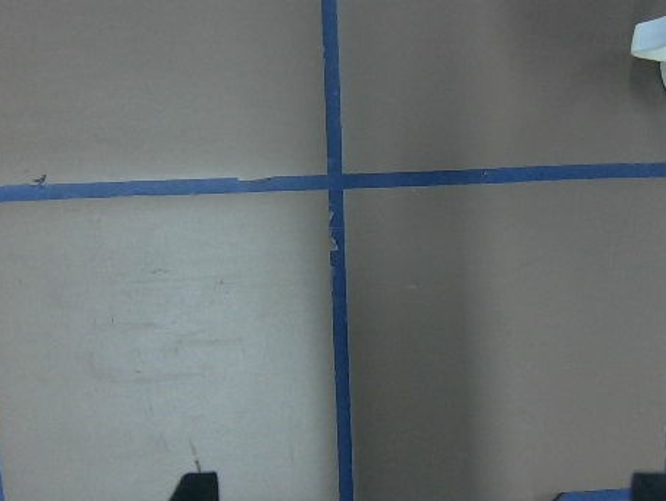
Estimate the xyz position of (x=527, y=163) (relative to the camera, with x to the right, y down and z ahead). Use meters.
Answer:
(0.131, -0.058, 0.446)

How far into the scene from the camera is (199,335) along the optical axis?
0.461 m

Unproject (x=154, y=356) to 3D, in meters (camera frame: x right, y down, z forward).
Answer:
(-0.120, 0.071, 0.462)

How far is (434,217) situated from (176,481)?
0.256m

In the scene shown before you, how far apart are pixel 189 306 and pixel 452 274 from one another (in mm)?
179

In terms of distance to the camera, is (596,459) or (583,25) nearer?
(583,25)

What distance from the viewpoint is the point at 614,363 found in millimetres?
470

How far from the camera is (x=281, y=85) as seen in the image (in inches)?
17.11

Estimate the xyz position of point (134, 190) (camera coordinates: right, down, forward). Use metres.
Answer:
(-0.128, -0.039, 0.444)

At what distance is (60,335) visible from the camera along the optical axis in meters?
0.458

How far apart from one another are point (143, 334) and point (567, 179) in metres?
0.305

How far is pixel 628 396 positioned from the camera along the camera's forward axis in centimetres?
47.4

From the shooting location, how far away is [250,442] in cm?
47.4

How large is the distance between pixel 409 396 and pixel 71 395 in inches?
9.04

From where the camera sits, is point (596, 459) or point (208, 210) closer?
point (208, 210)

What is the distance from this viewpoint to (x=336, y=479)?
0.480 m

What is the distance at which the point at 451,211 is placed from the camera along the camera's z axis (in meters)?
0.450

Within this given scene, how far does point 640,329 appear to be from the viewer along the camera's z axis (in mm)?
467

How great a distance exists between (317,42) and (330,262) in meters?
0.143

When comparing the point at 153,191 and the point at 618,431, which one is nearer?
the point at 153,191

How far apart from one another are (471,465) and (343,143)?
0.807 feet
